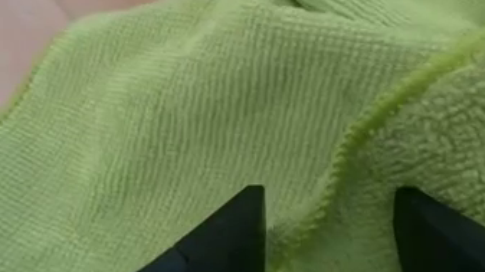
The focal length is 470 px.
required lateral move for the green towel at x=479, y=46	right
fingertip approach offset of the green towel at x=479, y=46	0.013 metres
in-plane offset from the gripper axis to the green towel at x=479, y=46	0.032 metres right / 0.035 metres up
